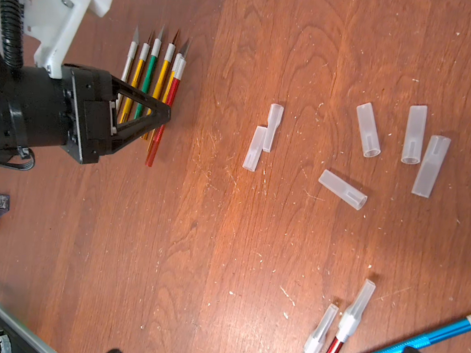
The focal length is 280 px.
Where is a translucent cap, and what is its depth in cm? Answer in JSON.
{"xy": [351, 319], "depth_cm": 20.7}
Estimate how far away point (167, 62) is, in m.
0.331
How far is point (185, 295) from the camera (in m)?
0.287
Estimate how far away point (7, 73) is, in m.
0.196
